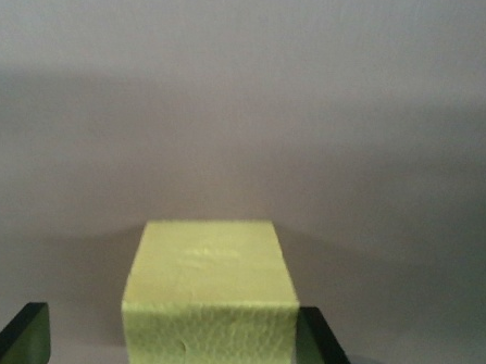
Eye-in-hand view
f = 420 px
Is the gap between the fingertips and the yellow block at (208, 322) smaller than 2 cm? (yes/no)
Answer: no
